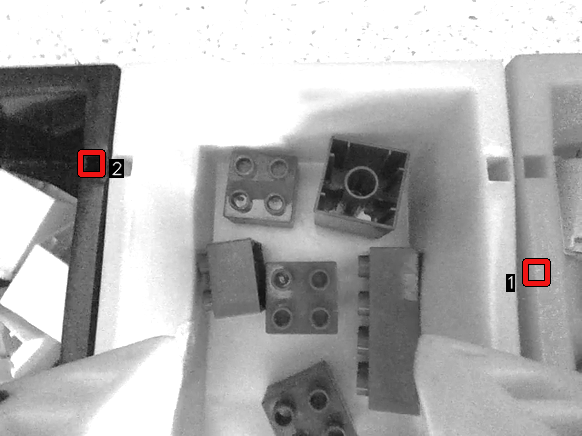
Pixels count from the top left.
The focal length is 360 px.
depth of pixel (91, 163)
4.4 inches
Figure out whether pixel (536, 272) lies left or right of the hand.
Right
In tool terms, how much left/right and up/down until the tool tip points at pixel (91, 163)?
Left 2.5 inches; up 1.6 inches
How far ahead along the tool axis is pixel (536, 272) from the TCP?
0.5 inches
